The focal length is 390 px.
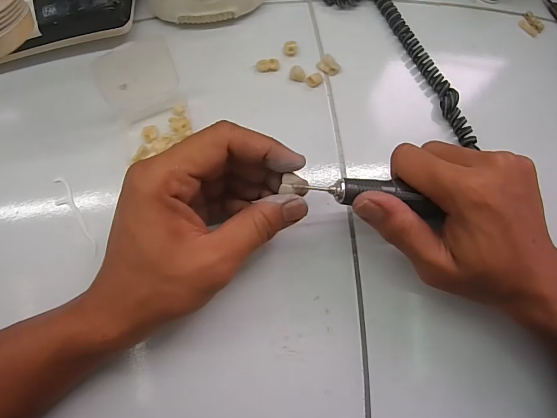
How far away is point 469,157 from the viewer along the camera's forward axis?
0.218 meters

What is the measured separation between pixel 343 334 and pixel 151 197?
16.2 centimetres

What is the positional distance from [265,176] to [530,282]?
179 millimetres

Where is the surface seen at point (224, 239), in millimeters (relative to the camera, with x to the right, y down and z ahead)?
(-29, 16, 209)

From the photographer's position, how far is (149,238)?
7.51 inches

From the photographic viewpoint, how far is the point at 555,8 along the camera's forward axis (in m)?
0.320

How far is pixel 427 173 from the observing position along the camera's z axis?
0.709 ft

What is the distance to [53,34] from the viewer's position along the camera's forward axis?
0.252 m

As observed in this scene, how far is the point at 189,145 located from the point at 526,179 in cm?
21.0

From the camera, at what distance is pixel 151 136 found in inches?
10.84

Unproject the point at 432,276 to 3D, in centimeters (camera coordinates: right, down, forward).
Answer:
(9.4, 4.0, 22.2)

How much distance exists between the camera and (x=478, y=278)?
21.1cm

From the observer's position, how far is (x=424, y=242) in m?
0.218

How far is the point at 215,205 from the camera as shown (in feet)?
0.820

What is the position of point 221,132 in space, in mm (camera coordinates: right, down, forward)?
(-29, -40, 201)

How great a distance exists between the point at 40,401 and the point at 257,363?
0.158m
